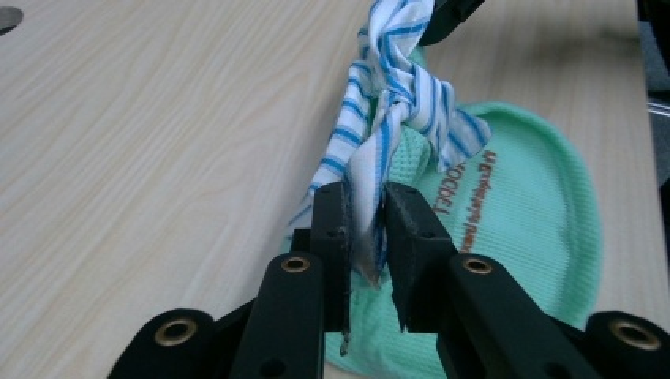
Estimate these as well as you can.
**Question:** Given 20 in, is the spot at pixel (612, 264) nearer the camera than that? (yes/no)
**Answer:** yes

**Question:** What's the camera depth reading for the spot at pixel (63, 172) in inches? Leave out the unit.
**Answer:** 8.4

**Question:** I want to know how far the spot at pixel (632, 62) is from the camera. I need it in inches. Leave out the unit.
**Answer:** 10.3

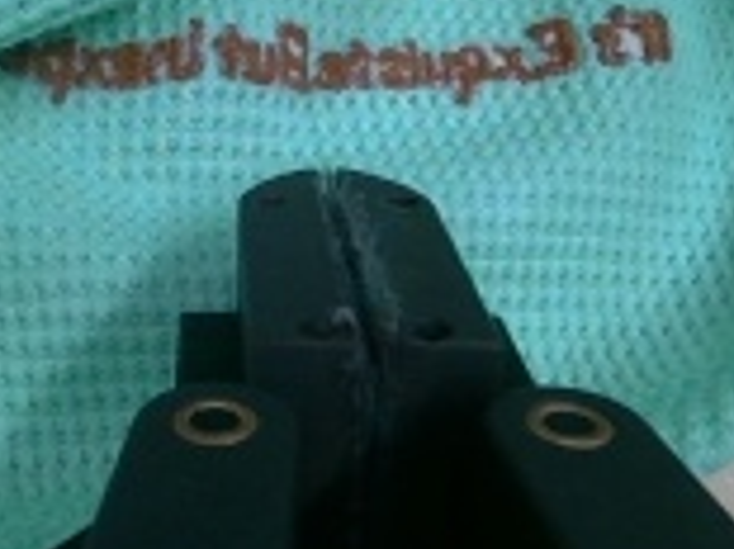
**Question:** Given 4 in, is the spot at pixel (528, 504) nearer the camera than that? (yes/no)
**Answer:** yes

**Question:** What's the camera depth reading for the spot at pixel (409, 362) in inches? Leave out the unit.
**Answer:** 3.0

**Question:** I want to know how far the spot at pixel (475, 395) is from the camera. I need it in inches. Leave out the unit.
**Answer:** 3.1

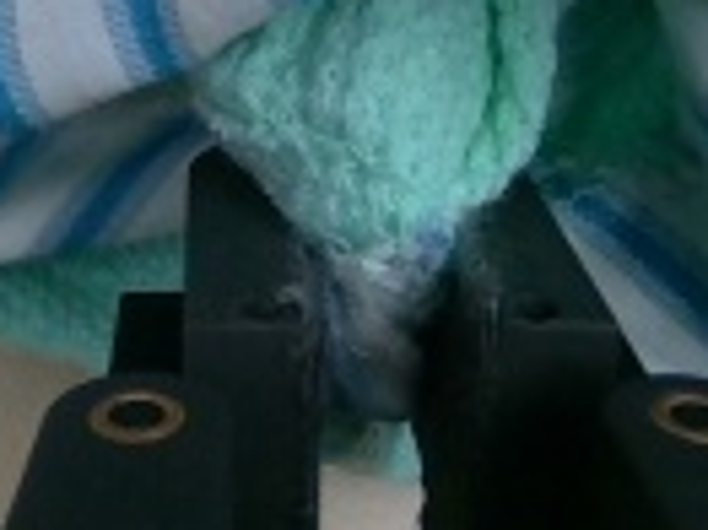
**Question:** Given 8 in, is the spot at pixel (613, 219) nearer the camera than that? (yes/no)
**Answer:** yes

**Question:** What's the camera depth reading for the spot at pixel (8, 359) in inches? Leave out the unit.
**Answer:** 4.9

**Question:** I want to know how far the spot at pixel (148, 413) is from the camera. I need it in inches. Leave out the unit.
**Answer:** 2.9

